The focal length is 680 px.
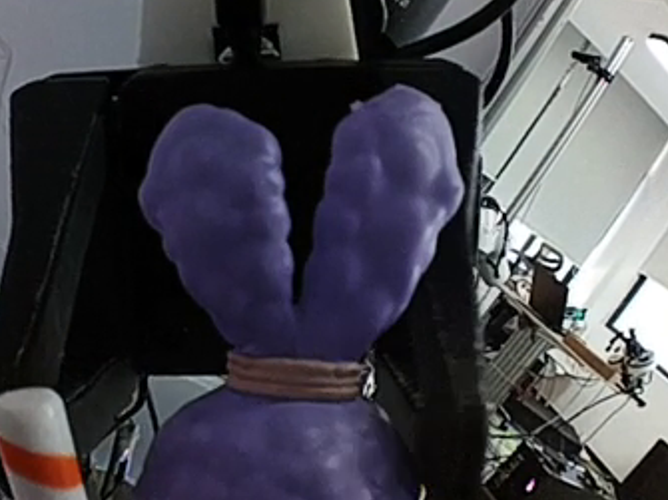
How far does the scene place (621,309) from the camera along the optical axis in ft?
16.54

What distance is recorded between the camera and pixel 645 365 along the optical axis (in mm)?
2540

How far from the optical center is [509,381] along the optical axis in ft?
10.22

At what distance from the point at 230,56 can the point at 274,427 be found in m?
0.09

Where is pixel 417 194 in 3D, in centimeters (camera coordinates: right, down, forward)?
(1.0, -0.7, 8.3)

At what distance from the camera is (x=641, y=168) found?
4793mm

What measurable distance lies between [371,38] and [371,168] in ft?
0.40

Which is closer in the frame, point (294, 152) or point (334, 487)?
point (334, 487)

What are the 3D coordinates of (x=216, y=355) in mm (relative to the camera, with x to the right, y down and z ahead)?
(-25, 23, 147)

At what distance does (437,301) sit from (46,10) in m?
0.60

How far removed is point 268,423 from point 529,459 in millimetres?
2708

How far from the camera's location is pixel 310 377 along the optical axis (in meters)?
0.07

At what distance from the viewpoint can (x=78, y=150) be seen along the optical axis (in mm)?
105

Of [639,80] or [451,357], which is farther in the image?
[639,80]

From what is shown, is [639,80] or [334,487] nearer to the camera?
[334,487]

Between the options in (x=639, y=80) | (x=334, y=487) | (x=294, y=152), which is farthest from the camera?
(x=639, y=80)

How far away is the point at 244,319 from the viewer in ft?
0.25

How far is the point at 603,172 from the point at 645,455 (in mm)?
2028

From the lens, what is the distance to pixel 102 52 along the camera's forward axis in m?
0.60

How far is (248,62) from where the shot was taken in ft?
0.46

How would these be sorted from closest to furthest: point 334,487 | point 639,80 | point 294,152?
point 334,487 < point 294,152 < point 639,80

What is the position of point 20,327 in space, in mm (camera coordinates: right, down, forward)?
(-37, 10, 75)

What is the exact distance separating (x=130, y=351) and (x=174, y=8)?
0.246 feet
